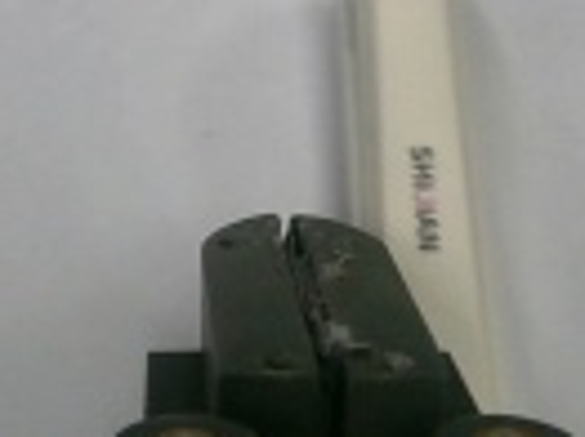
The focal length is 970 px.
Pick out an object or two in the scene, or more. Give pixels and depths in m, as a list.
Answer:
- slim cream bar (422, 167): 0.114 m

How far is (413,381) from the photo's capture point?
77 millimetres

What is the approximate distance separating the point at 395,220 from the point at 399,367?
0.094 ft

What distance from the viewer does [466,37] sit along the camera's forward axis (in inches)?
5.02

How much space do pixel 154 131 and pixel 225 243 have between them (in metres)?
0.029

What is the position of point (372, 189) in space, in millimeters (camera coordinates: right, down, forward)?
(9, -3, 113)

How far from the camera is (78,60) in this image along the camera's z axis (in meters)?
0.126

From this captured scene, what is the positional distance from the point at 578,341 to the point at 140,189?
54 mm

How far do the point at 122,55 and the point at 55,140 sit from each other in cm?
1.4

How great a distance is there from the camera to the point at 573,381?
4.33 inches

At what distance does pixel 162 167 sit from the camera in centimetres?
12.0

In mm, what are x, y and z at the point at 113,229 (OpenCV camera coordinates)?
(-22, 1, 117)

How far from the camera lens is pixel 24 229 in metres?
0.117

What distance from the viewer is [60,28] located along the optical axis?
0.420ft

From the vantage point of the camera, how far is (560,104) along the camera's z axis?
0.407ft
